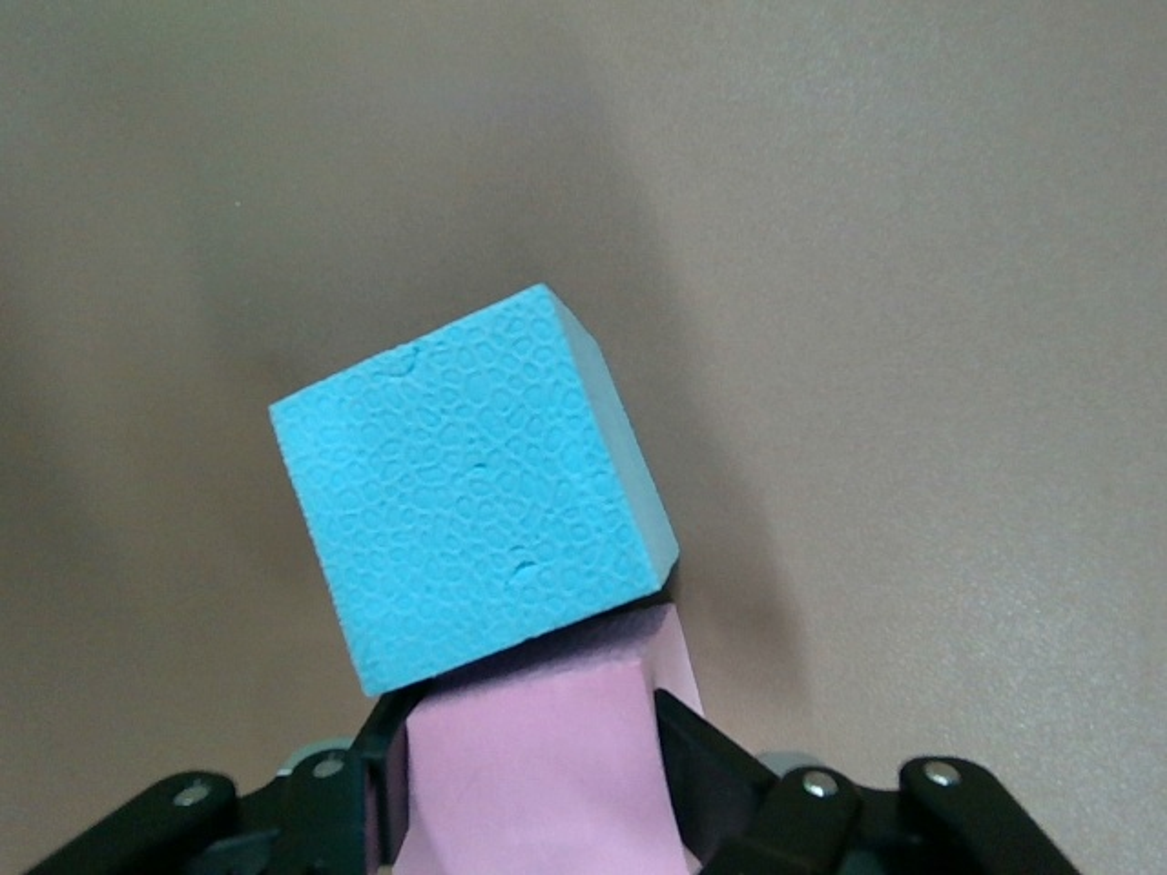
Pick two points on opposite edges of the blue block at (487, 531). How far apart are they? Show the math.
Physical span ~ 6.0 cm
Opposite edges: (414, 343), (528, 637)
Apparent span = sqrt((528 - 414)**2 + (637 - 343)**2) = 315 px
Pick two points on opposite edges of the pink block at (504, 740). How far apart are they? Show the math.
Physical span ~ 4.7 cm
Opposite edges: (409, 740), (657, 740)
Apparent span = 657 - 409 = 248 px
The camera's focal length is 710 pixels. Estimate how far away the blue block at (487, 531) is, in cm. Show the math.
Distance from the camera = focal length * physical span / apparent span = 710 * 6.0 / 315 = 13.5 cm
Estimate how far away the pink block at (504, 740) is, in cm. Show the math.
Distance from the camera = focal length * physical span / apparent span = 710 * 4.7 / 248 = 13.5 cm
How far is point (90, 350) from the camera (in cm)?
22.4
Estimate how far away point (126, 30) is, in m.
0.227
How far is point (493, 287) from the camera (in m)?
0.194
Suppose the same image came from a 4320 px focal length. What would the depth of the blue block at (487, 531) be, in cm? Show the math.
Distance from the camera = focal length * physical span / apparent span = 4320 * 6.0 / 315 = 82.3 cm
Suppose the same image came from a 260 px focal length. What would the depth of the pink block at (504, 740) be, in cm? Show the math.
Distance from the camera = focal length * physical span / apparent span = 260 * 4.7 / 248 = 4.9 cm
